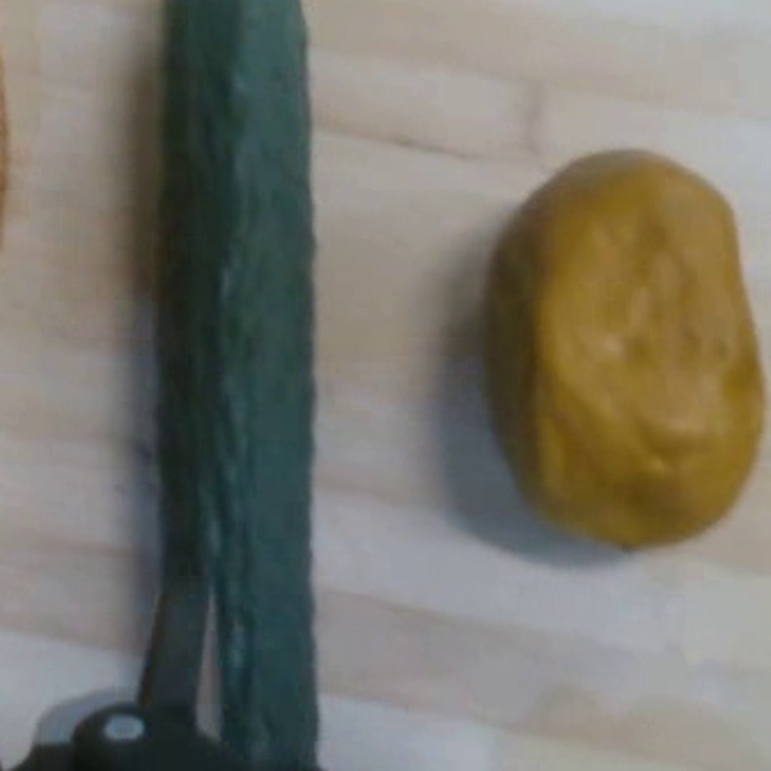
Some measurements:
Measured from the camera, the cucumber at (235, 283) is 322 mm away.
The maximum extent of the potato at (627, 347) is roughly 92 mm.
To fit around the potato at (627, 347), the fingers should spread 61 mm.
